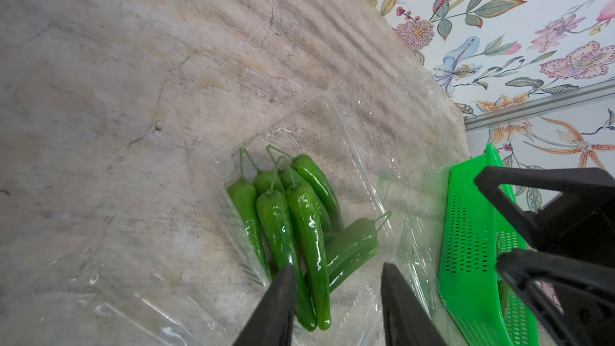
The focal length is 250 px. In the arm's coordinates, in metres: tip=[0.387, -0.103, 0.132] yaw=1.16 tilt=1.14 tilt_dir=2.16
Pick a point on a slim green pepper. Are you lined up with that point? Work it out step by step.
Slim green pepper: pixel (305, 166)
Going straight down, the gripper lands at: (200, 267)
Error right in the image ≈ 0.056 m
Error up in the image ≈ 0.071 m
Image right, in the arm's axes = (cos(yaw), sin(yaw)) = (cos(1.16), sin(1.16)) = (0.399, 0.917)
Image up, in the arm's axes = (-sin(yaw), cos(yaw)) = (-0.917, 0.399)
Move = error right × image right + error up × image up = 0.056 × (0.399, 0.917) + 0.071 × (-0.917, 0.399) = (-0.043, 0.080) m
New position = tip + move = (0.387, -0.103) + (-0.043, 0.080) = (0.344, -0.023) m
Length of the move = √((-0.043)² + 0.080²) = 0.091 m
Lined up (within 0.02 m)? 0.091 ≥ 0.02, so no
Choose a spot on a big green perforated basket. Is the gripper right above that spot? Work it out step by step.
Big green perforated basket: pixel (501, 337)
Going straight down, the gripper lands at: (200, 267)
Error right in the image ≈ 0.383 m
Error up in the image ≈ -0.095 m
Image right, in the arm's axes = (cos(yaw), sin(yaw)) = (cos(1.16), sin(1.16)) = (0.399, 0.917)
Image up, in the arm's axes = (-sin(yaw), cos(yaw)) = (-0.917, 0.399)
Move = error right × image right + error up × image up = 0.383 × (0.399, 0.917) + (-0.095) × (-0.917, 0.399) = (0.240, 0.313) m
New position = tip + move = (0.387, -0.103) + (0.240, 0.313) = (0.627, 0.210) m
Length of the move = √(0.240² + 0.313²) = 0.394 m
Lined up (within 0.02 m)? 0.394 ≥ 0.02, so no
